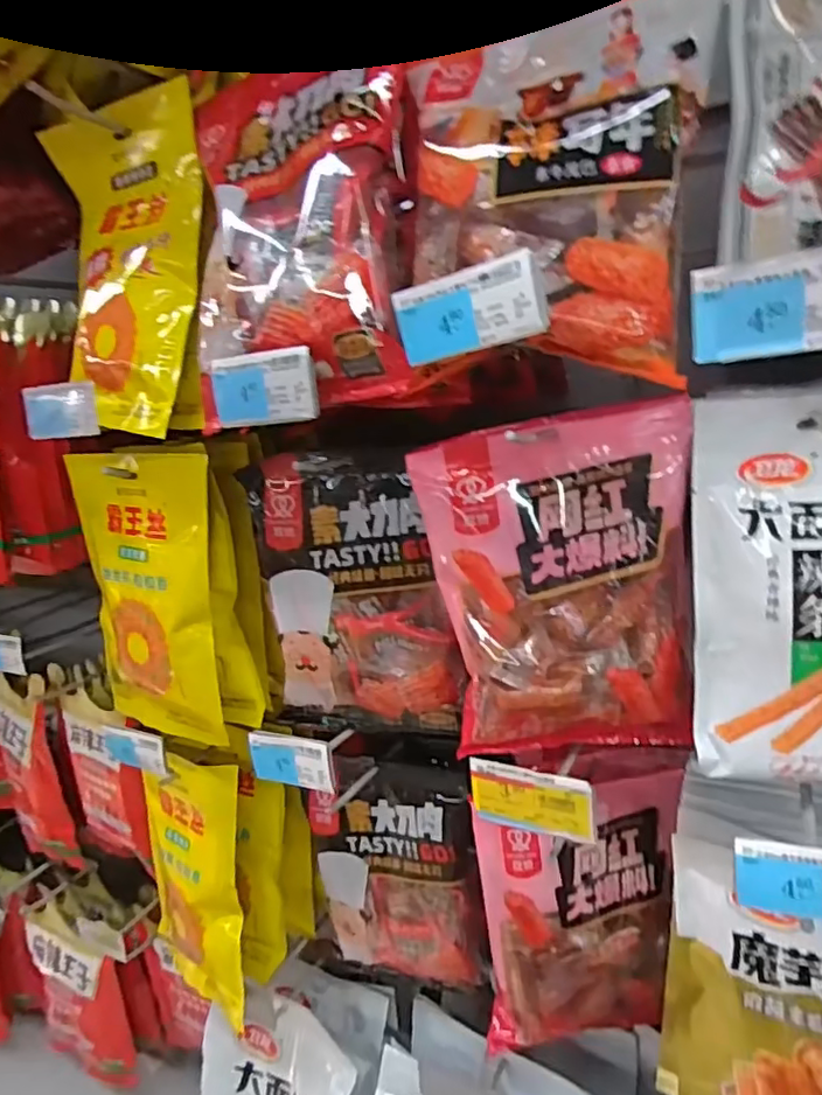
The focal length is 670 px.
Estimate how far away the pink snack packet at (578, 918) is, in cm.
56.8
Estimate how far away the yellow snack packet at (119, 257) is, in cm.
55.2
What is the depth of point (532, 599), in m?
0.446
